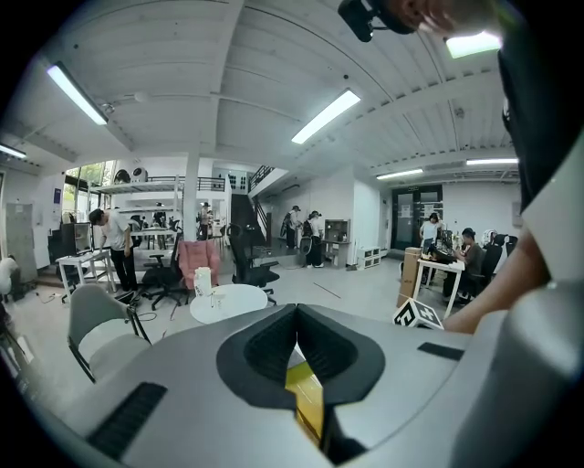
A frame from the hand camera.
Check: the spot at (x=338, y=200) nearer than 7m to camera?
Yes.
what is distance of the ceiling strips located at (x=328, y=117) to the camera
It's 1.35m away.
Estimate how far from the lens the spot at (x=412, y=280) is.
Its depth is about 1.46m.
